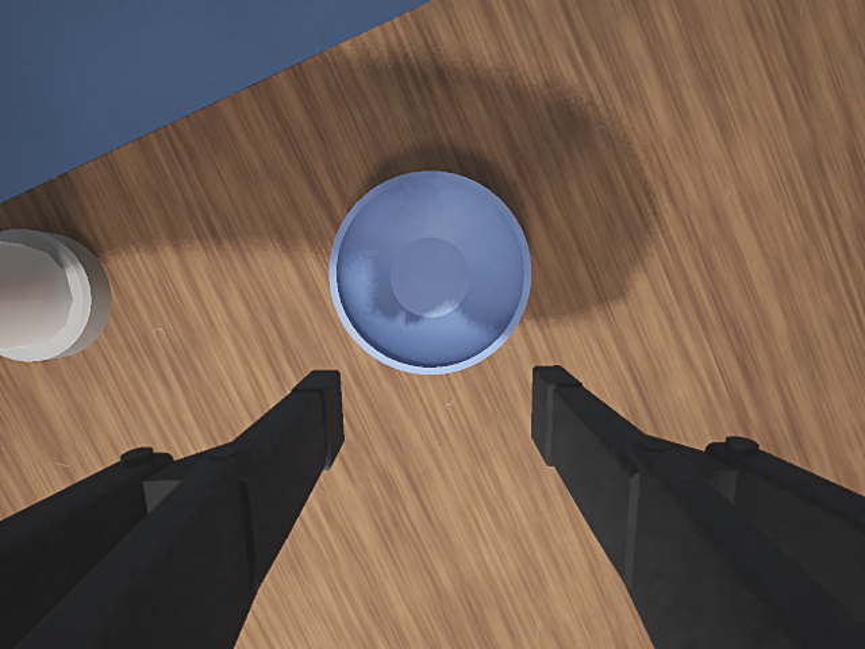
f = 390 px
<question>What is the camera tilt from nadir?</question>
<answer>4 deg</answer>
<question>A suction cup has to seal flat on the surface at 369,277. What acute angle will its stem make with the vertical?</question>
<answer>38 deg</answer>
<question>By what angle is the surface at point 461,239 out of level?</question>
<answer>32 deg</answer>
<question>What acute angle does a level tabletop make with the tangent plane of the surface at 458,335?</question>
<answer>42 deg</answer>
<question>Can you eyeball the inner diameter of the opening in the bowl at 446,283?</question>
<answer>11.8 centimeters</answer>
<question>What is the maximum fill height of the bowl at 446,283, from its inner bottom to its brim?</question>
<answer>3.6 centimeters</answer>
